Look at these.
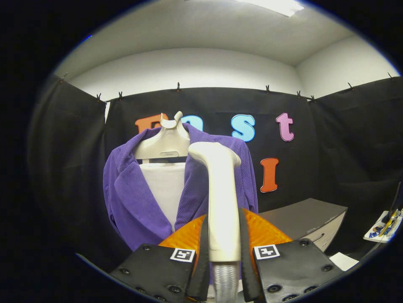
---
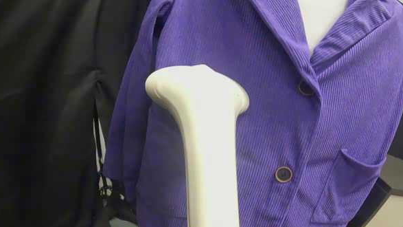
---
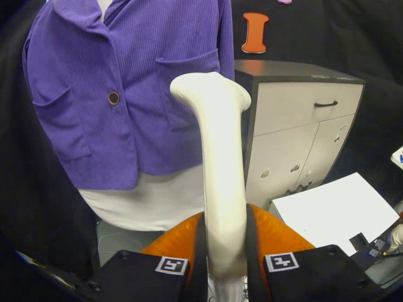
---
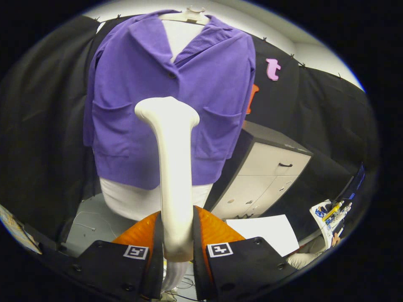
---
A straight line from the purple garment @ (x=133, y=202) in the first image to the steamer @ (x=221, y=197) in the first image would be 11.0 in long.
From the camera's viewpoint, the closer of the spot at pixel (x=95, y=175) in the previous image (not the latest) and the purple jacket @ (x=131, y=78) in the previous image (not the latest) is the purple jacket @ (x=131, y=78) in the previous image (not the latest).
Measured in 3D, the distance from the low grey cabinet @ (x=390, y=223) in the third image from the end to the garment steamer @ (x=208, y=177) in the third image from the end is 22.0 in.
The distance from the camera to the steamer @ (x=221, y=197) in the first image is 4.5 in.
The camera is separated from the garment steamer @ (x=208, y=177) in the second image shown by 4.8 in.
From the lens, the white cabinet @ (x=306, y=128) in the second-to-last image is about 18.4 in away.
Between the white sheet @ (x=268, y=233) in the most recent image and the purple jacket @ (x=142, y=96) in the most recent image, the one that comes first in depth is the purple jacket.
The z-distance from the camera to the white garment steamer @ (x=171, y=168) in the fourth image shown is 4.9 in.
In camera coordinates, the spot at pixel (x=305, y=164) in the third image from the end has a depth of 10.7 in.
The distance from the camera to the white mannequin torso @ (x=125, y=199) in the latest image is 13.6 in.
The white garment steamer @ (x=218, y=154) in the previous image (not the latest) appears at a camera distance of 5.1 in.
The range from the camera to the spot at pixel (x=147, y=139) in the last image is 11.8 in.
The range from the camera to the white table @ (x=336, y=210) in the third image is 21.2 in.
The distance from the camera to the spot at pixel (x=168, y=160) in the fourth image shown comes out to 5.0 in.
